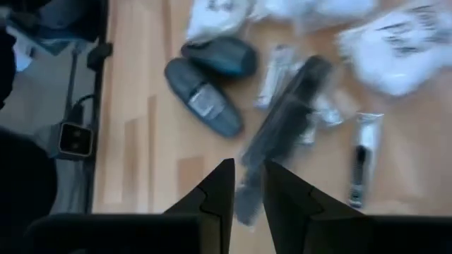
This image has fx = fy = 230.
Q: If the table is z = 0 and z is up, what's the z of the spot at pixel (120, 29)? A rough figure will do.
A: 0 centimeters
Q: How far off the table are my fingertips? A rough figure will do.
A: 12 centimeters
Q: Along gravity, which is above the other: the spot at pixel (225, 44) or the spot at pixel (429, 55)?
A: the spot at pixel (225, 44)
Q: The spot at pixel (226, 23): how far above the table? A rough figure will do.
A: 2 centimeters
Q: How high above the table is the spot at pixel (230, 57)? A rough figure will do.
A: 4 centimeters
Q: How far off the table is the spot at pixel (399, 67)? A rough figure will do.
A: 2 centimeters
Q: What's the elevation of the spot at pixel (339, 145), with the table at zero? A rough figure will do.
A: 0 centimeters
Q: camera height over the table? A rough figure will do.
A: 22 centimeters
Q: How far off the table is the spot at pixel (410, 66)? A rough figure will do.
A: 2 centimeters
